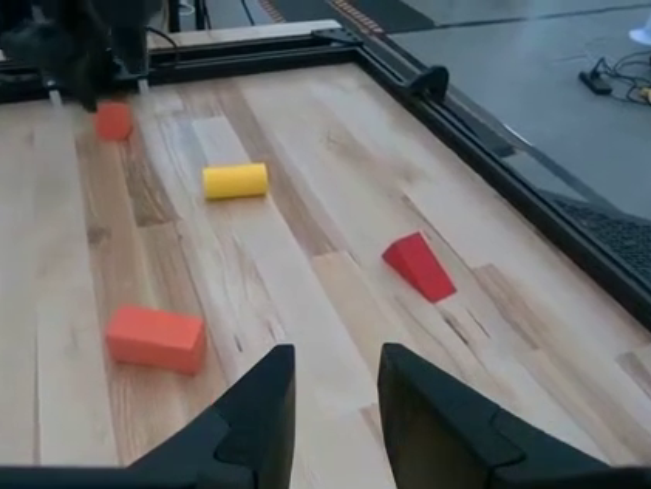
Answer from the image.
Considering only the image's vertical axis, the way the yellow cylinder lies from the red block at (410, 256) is up.
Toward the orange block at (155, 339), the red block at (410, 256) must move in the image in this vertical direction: down.
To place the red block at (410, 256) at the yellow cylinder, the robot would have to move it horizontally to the left in the image.
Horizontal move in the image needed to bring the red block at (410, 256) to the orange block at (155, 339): left.
